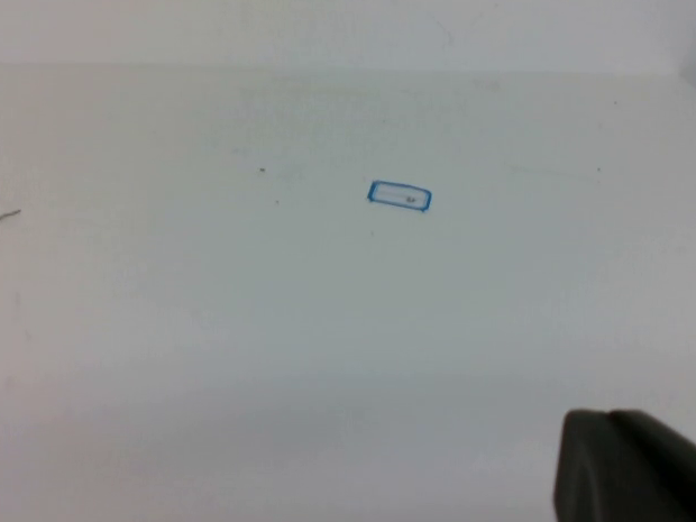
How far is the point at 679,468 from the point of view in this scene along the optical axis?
0.092 meters

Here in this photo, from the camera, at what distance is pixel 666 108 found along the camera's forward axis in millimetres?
533

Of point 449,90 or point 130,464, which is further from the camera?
point 449,90

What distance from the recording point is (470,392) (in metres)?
0.309

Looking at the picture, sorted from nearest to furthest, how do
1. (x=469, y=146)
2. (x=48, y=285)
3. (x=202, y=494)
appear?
1. (x=202, y=494)
2. (x=48, y=285)
3. (x=469, y=146)

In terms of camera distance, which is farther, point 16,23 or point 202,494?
point 16,23

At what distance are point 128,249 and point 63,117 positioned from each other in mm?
152

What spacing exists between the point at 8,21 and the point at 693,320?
49.4 centimetres

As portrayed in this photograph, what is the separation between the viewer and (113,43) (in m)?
0.518

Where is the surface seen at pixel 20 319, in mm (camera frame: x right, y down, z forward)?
(-157, 28, 325)

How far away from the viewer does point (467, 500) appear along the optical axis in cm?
26.6

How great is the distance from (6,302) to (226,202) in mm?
133

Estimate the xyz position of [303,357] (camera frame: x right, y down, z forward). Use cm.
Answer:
(-2.1, 4.6, 32.0)

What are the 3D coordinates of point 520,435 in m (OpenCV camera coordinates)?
(0.073, 0.074, 0.291)

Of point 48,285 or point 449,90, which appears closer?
point 48,285

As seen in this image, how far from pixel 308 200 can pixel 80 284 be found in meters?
0.141

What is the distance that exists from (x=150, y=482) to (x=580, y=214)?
0.293 metres

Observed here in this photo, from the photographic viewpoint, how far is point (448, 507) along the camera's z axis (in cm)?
26.3

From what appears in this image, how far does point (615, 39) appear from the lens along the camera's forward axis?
22.09 inches

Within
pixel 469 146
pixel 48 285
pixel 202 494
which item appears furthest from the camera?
pixel 469 146

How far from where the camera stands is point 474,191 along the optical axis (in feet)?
1.426

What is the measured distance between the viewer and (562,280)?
0.374 meters

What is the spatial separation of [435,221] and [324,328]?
0.367ft
